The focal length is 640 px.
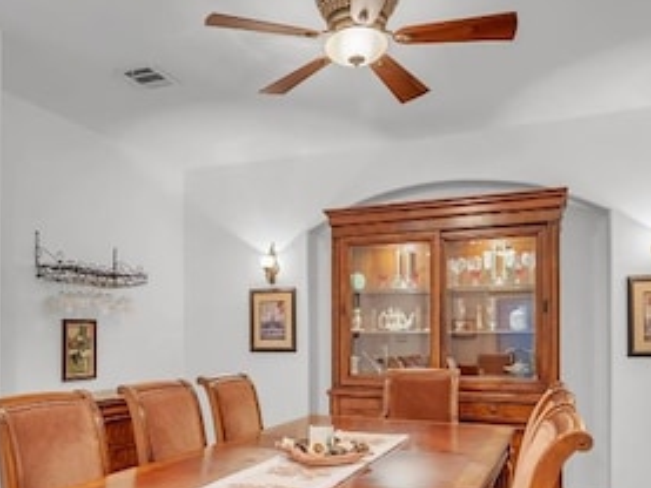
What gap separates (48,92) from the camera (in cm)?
396

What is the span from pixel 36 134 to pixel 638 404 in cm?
420

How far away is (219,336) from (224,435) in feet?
8.24

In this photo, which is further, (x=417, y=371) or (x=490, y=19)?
(x=417, y=371)

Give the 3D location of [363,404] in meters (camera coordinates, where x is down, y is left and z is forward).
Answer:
(1.17, -0.27, 4.50)

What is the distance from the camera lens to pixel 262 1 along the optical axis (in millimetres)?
2969

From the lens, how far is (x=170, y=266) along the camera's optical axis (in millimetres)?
5350

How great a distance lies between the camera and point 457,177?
477 centimetres

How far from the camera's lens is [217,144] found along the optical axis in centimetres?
502

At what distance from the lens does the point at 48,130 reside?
4219 millimetres

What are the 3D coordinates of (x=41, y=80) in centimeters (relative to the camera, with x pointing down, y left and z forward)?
(-91, 164, 379)

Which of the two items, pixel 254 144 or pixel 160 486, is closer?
pixel 160 486

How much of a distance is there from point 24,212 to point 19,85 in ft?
2.41

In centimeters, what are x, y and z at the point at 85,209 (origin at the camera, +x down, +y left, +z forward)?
(-21, 168, 447)

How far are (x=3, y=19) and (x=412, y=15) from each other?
189cm

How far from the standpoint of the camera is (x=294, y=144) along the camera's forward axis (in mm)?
5014

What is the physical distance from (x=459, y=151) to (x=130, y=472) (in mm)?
3491

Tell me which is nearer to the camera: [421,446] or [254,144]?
[421,446]

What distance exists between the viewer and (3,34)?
10.7 ft

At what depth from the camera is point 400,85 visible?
9.25 ft

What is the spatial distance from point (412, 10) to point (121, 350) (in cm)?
306

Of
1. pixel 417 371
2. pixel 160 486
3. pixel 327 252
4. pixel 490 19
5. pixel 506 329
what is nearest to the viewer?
pixel 160 486

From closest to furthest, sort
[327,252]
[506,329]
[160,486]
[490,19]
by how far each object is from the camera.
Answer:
[160,486], [490,19], [506,329], [327,252]
